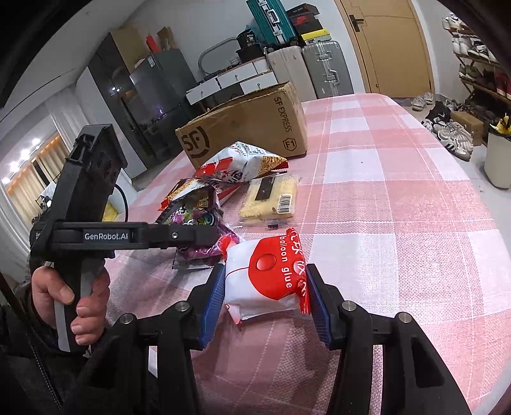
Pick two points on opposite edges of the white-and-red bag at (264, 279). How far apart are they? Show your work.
Physical size ≈ 4.8 cm
Endpoints: (259, 239), (268, 312)
Apparent size = √((268 − 259)² + (312 − 239)²) = 74 px
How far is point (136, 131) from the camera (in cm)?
248.2
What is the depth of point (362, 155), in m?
0.241
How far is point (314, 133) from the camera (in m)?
0.352
